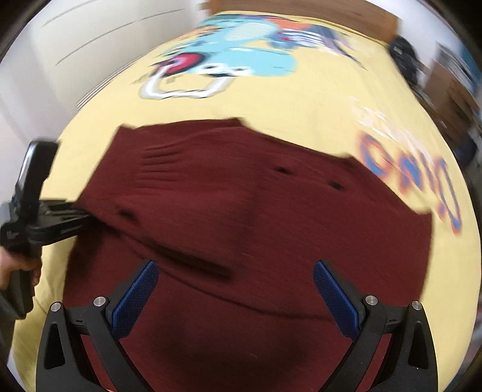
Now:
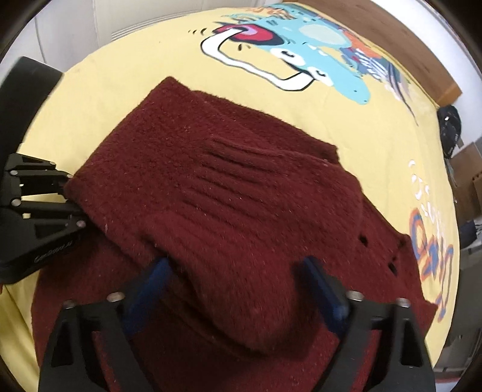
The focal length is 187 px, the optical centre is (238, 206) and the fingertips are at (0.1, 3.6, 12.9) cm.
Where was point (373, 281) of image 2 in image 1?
[306, 199]
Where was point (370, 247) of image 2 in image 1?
[295, 174]
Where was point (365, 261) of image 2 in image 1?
[288, 184]
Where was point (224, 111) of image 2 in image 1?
[156, 131]
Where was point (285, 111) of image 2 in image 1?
[206, 112]
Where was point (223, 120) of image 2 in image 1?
[154, 137]
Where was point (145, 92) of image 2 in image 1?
[109, 140]
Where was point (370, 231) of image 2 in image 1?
[290, 162]
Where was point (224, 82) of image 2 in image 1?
[158, 113]
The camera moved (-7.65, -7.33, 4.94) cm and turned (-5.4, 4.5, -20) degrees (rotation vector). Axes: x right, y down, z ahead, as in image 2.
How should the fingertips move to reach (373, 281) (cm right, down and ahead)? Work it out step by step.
Match in image 1: (306, 199)
Lens distortion: too large to triangulate
Depth by eye ≈ 14.3 cm
Right of the camera ≈ 13.9 cm
Down from the camera ≈ 7.7 cm
Offset = (right, down, depth) - fingertips = (13.9, 7.7, 14.3) - (0.1, 3.6, 12.9) = (13.8, 4.1, 1.4) cm
Would closing now pinch that exact spot? no
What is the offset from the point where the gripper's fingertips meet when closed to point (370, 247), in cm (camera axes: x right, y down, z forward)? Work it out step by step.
Match in image 1: (295, 174)
Lens distortion: too large to triangulate
Depth by eye ≈ 15.6 cm
Right of the camera ≈ 13.9 cm
Down from the camera ≈ 4.3 cm
Offset = (right, down, depth) - fingertips = (13.9, 4.3, 15.6) - (0.1, 3.6, 12.9) = (13.8, 0.7, 2.7) cm
Would closing now pinch that exact spot? no
